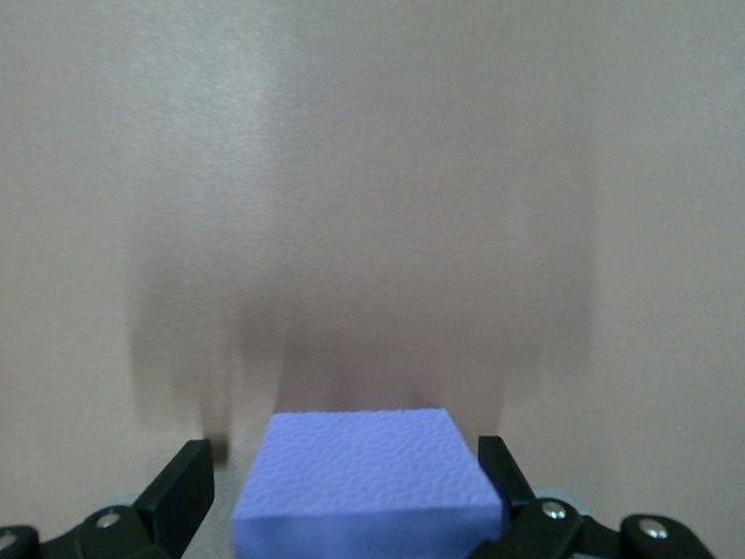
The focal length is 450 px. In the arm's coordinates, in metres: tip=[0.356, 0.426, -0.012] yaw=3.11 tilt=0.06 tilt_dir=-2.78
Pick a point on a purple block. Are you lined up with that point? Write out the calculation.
Purple block: at (345, 483)
Going straight down, the gripper lands at: (345, 445)
Offset right in the image ≈ 0.000 m
Offset up in the image ≈ 0.016 m (measured parallel to the ground, though from here the point appears below the landing spot)
Image right, in the arm's axes = (cos(yaw), sin(yaw)) = (cos(3.11), sin(3.11)) = (-1.000, 0.032)
Image up, in the arm's axes = (-sin(yaw), cos(yaw)) = (-0.032, -1.000)
Move = offset right × image right + offset up × image up = 0.000 × (-1.000, 0.032) + 0.016 × (-0.032, -1.000) = (-0.001, -0.016) m
New position = tip + move = (0.356, 0.426) + (-0.001, -0.016) = (0.355, 0.410) m
Length of the move = √((-0.001)² + (-0.016)²) = 0.016 m
Lined up (within 0.02 m)? 0.016 < 0.02, so yes
